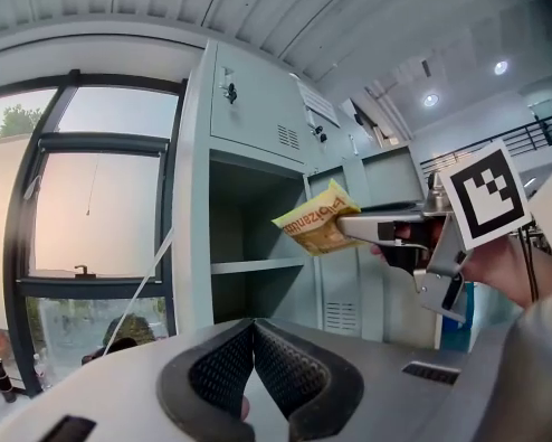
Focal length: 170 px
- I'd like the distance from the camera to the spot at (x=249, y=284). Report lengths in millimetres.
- 642 mm.
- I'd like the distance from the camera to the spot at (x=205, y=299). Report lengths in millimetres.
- 216 mm.
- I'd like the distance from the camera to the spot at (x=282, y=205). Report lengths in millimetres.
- 523 mm.
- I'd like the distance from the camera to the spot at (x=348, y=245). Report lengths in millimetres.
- 231 mm.
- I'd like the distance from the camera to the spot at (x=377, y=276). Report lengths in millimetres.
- 297 mm.
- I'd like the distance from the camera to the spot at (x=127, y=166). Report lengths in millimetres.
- 718 mm.
